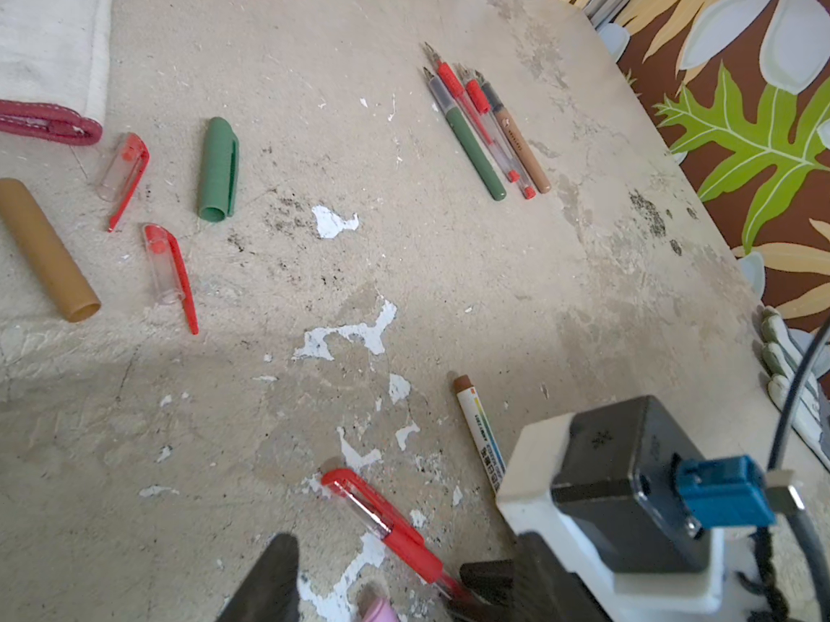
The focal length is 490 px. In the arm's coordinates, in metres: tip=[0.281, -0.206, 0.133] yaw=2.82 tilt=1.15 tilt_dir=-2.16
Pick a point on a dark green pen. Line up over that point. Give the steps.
Dark green pen: at (456, 120)
Where the gripper would land: (241, 605)
Offset right in the picture: about 0.104 m
Offset up in the picture: about 0.313 m
Picture right, in the arm's axes = (cos(yaw), sin(yaw)) = (cos(2.82), sin(2.82)) = (-0.949, 0.316)
Picture up, in the arm's axes = (-sin(yaw), cos(yaw)) = (-0.316, -0.949)
Move = offset right * picture right + offset up * picture up = 0.104 * (-0.949, 0.316) + 0.313 * (-0.316, -0.949) = (-0.198, -0.264) m
Target = tip + move = (0.281, -0.206) + (-0.198, -0.264) = (0.083, -0.470) m
Length of the move = sqrt((-0.198)^2 + (-0.264)^2) = 0.330 m
Lined up already (within 0.02 m)? 0.330 >= 0.02, so no
